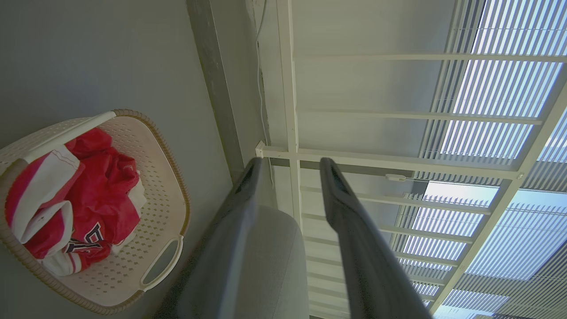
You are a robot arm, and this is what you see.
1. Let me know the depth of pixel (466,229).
approx. 97.7 centimeters
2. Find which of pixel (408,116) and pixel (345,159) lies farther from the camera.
pixel (345,159)
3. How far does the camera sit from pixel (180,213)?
approx. 45.2 centimeters
